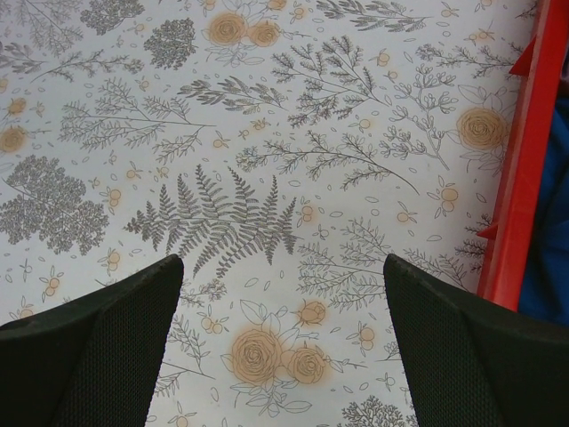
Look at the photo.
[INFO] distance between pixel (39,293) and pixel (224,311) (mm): 175
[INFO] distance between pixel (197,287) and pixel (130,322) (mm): 198
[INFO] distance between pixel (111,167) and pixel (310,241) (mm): 205
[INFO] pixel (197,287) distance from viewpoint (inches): 11.6
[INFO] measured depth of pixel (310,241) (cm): 29.0
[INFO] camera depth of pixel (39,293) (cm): 31.3
